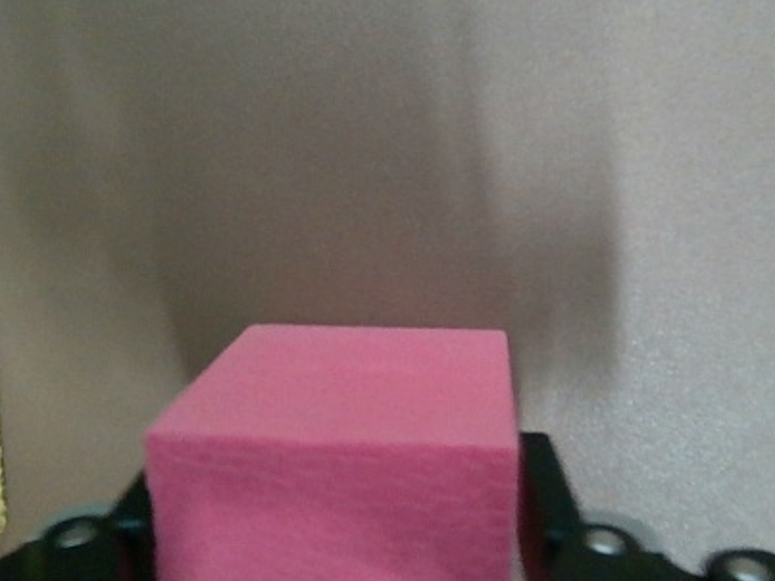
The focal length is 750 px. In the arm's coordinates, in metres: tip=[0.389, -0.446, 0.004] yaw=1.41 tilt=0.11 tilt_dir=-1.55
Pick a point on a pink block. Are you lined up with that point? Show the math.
Pink block: at (331, 472)
Where the gripper would land: (361, 488)
Gap right in the picture ≈ 0.006 m (as if seen from straight overhead; perspective puts the point's pixel left of the landing spot)
Gap up in the picture ≈ 0.028 m
Picture right, in the arm's axes = (cos(yaw), sin(yaw)) = (cos(1.41), sin(1.41)) = (0.160, 0.987)
Picture up, in the arm's axes = (-sin(yaw), cos(yaw)) = (-0.987, 0.160)
Move = gap right * picture right + gap up * picture up = 0.006 * (0.160, 0.987) + 0.028 * (-0.987, 0.160) = (-0.027, 0.010) m
New position = tip + move = (0.389, -0.446) + (-0.027, 0.010) = (0.362, -0.436) m
Distance to move = sqrt((-0.027)^2 + 0.010^2) = 0.029 m
Lined up (within 0.02 m)? 0.029 >= 0.02, so no
